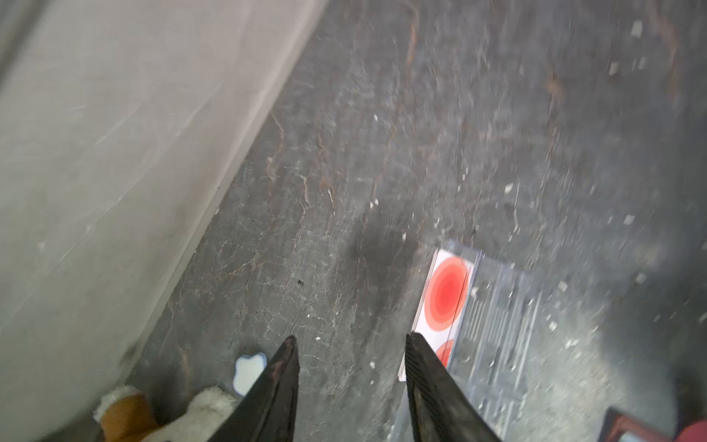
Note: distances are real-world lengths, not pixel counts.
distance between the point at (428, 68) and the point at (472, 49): 6 centimeters
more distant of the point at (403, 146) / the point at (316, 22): the point at (316, 22)
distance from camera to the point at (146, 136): 29 centimeters
